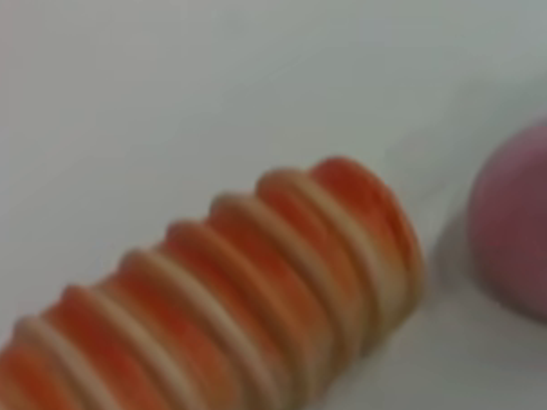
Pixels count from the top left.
Straight-line distance, the point at (132, 354) to the point at (324, 177)? [cm]
Answer:
Around 7.9 centimetres, point to point.
Does the point at (132, 354) appear closer to the camera than the point at (324, 177) in this picture?
Answer:
Yes
Am I right that the point at (383, 150) is closer to the camera than the point at (526, 242), or not?
Answer:
No
Tell me the distance from the viewpoint to the point at (47, 291). [cm]
Answer:
It's about 33.6 centimetres away.
Tell me the distance from the camera to the point at (380, 284). [cm]
Answer:
About 29.6 centimetres from the camera.
Estimate how far from the lens the point at (443, 158) is. [cm]
Answer:
36.9 centimetres or so.
I need the actual distance from the point at (47, 291) to the point at (383, 150), not the on-screen one. [cm]
Answer:
Close to 12.0 centimetres.
What is the Euclidean distance between the point at (526, 242) and the point at (443, 158)? [cm]
Answer:
Roughly 6.8 centimetres.
